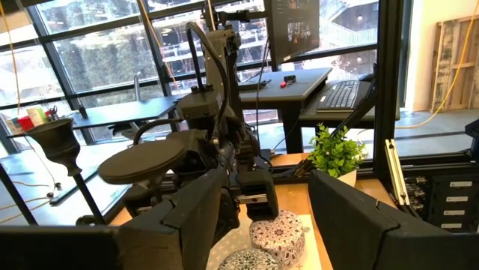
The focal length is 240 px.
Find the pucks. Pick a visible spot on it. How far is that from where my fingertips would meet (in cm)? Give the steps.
Where the fingertips would meet: pixel (264, 179), depth ≈ 11.0 cm
Pucks: pixel (277, 229), depth ≈ 28.0 cm
Forward = object depth - fingertip depth = 28.0 - 11.0 = 17.0 cm
Right of the fingertips ≈ 3.1 cm
Down from the fingertips ≈ 8.8 cm
Total distance = √(forward² + right² + down²) = √(17.0² + 3.1² + 8.8²) = 19.4 cm
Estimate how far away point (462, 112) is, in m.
2.893
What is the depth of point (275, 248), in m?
0.257
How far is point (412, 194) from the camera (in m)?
0.645
